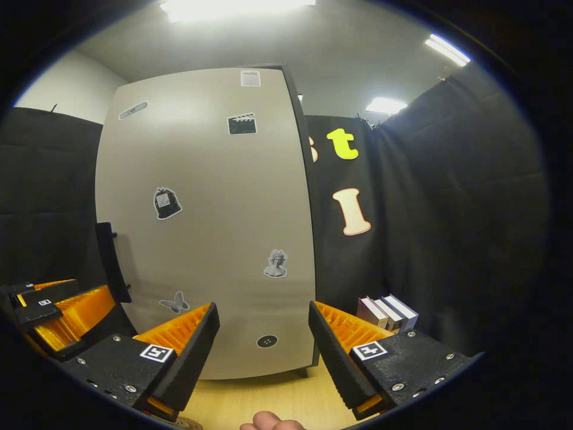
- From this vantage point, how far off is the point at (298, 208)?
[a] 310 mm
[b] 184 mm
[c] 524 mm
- a
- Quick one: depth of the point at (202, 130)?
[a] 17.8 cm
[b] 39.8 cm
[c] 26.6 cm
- c
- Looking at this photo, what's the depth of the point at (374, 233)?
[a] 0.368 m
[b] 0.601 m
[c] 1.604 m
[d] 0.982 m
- d
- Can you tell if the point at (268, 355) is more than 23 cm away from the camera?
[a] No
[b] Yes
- b
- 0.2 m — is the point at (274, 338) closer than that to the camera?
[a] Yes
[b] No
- b
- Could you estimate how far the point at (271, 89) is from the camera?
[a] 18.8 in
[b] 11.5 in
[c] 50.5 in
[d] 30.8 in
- b
